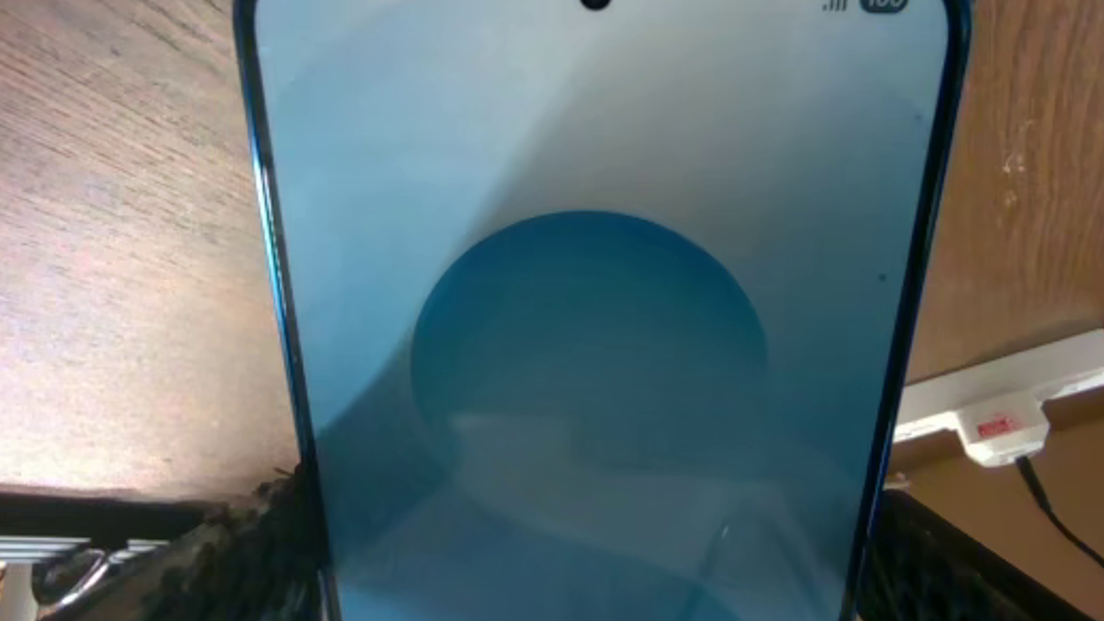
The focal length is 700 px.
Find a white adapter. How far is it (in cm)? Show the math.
Location: (983, 397)
Endpoints: (996, 361), (1024, 455)
Apparent span = sqrt((1024 - 996)**2 + (455 - 361)**2) = 98 px
Actual span ~ 6.1 cm
Distance from the camera = focal length * actual span / apparent span = 700 * 6.1 / 98 = 43.6 cm
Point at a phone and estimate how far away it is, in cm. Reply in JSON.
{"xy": [598, 135], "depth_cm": 6.9}
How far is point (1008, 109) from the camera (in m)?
0.211
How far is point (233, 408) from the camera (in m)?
0.304
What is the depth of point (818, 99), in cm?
6.7
